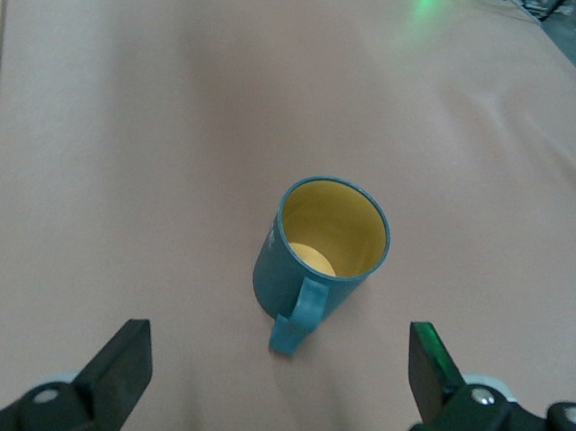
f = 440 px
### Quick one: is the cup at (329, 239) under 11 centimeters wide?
yep

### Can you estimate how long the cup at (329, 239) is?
around 11.9 centimeters

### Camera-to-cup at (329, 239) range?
around 37.0 centimeters

